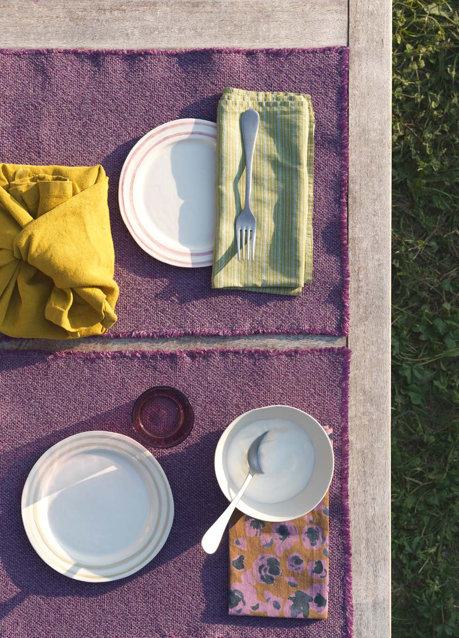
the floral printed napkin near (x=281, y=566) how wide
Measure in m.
0.149 m

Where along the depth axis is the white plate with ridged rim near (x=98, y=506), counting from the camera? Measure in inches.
41.8 in

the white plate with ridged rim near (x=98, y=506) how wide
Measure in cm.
19.3 cm

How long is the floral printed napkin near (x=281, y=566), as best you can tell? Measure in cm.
25.5 cm

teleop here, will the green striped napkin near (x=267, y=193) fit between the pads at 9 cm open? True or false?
False

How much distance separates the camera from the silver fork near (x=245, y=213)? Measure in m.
1.069 m

